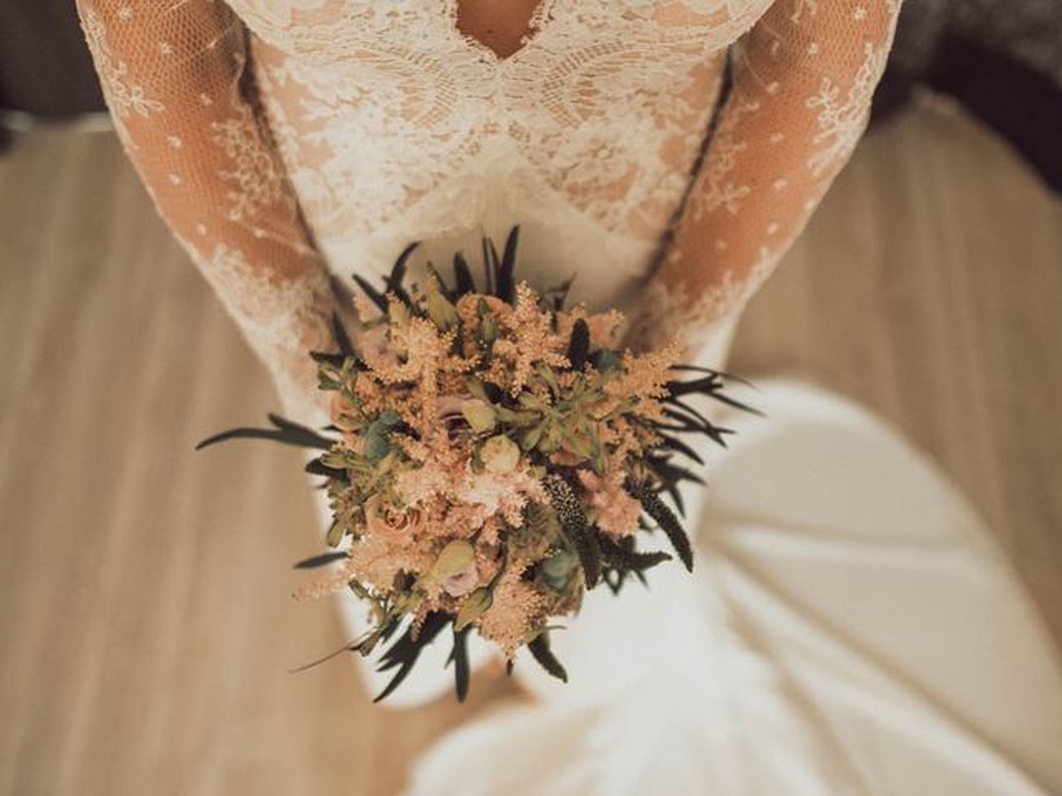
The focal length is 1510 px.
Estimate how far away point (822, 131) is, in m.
0.904
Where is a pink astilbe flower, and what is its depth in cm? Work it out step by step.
Location: (513, 612)
Edge pixels: (501, 650), (520, 572)
Size in the image = sqrt((520 - 501)**2 + (650 - 572)**2) = 80 px
Real size ~ 4.4 cm
Distance from the camera = focal length * real size / size in the image = 1510 * 4.4 / 80 = 83.1 cm
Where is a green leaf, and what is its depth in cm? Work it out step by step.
Location: (274, 435)
Edge pixels: (196, 445), (331, 440)
Size in the image = sqrt((331 - 196)**2 + (445 - 440)**2) = 135 px
Real size ~ 8.4 cm
Distance from the camera = focal length * real size / size in the image = 1510 * 8.4 / 135 = 94.0 cm
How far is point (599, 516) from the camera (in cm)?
86.1
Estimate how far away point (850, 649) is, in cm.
129.9
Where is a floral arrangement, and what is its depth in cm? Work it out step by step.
Location: (490, 461)
Edge pixels: (306, 591), (674, 342)
Size in the image = sqrt((674 - 306)**2 + (591 - 342)**2) = 444 px
Real size ~ 24.6 cm
Distance from the camera = focal length * real size / size in the image = 1510 * 24.6 / 444 = 83.7 cm
